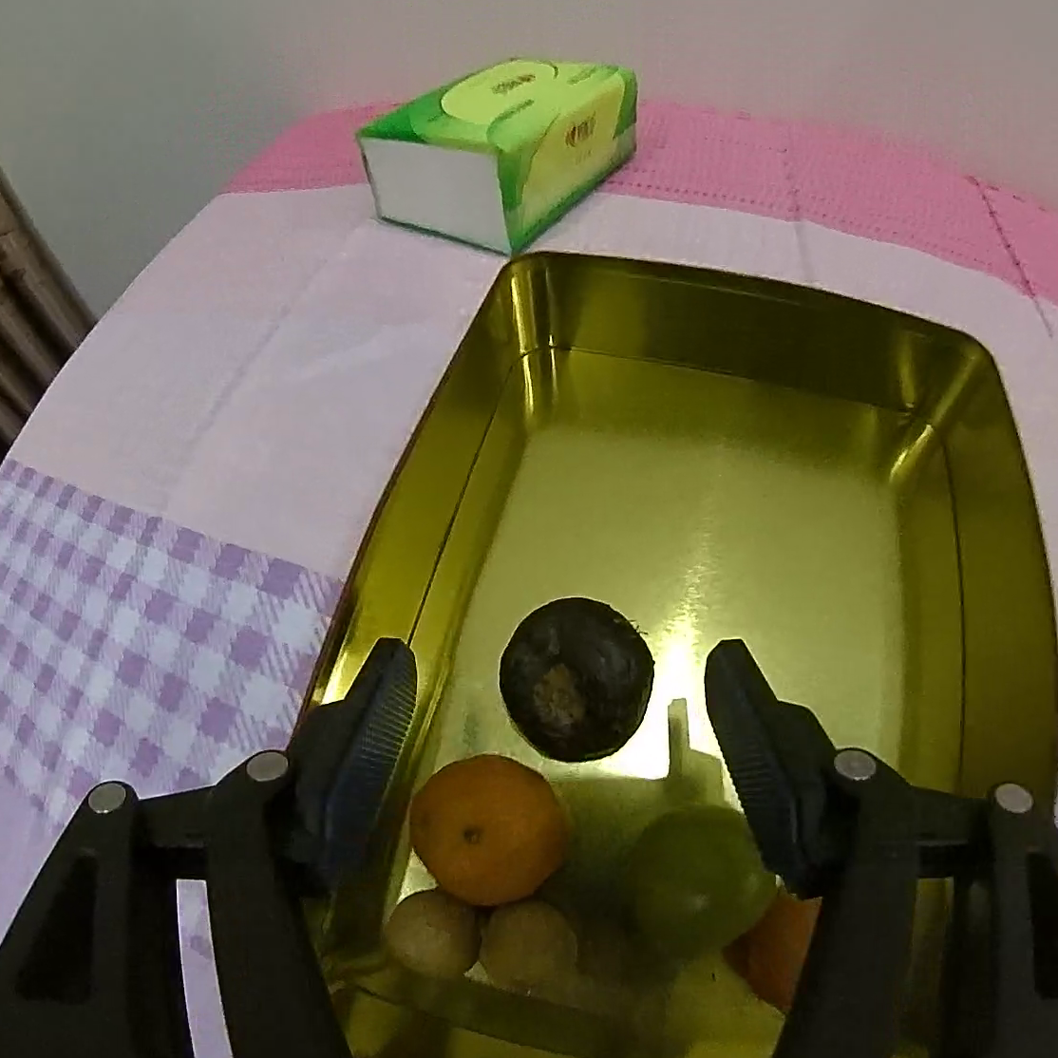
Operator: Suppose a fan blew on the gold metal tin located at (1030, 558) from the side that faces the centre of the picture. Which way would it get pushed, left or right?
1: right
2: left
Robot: 1
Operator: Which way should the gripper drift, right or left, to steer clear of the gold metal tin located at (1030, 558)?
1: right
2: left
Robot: 2
